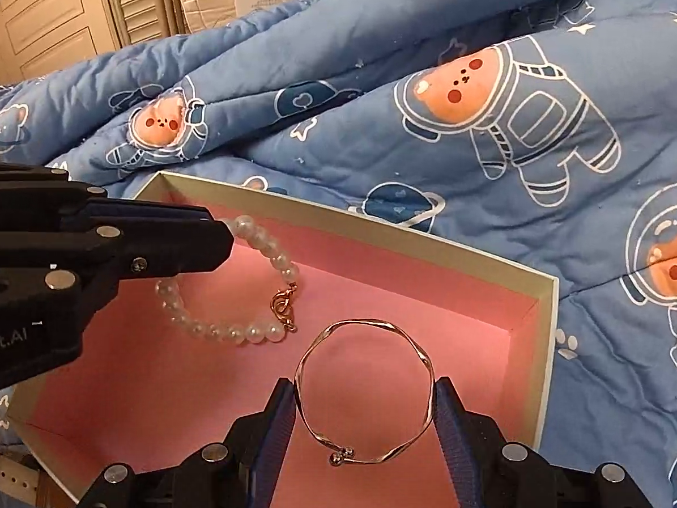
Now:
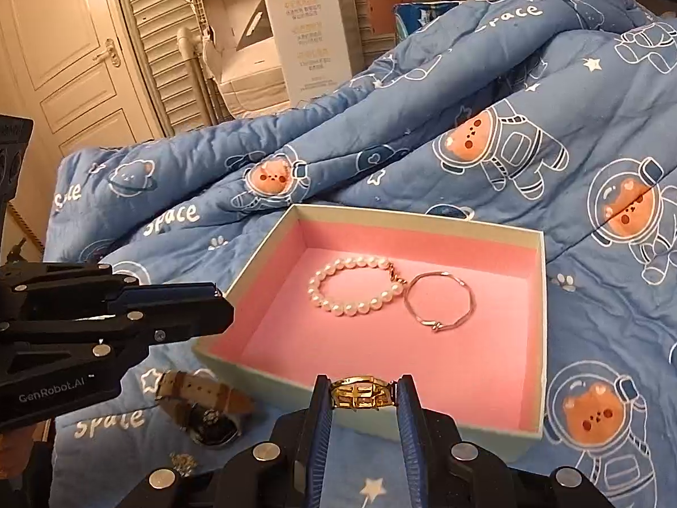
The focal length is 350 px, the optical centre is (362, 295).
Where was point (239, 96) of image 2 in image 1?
[204, 16]
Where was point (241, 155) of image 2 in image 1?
[130, 90]
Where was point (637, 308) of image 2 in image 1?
[650, 395]
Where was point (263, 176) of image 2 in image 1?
[150, 121]
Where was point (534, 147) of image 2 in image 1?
[569, 124]
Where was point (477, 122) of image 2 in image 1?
[475, 63]
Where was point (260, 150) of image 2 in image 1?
[156, 83]
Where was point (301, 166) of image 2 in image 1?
[198, 107]
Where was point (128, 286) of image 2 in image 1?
moved
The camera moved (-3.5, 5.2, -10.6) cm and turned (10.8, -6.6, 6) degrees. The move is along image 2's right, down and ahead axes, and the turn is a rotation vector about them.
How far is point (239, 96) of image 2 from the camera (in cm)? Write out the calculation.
Match in image 1: (204, 16)
Lens distortion: too large to triangulate
Depth by eye: about 100.0 cm
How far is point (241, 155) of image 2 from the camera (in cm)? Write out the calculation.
Match in image 1: (130, 90)
Lens distortion: too large to triangulate
Depth by eye: about 33.3 cm
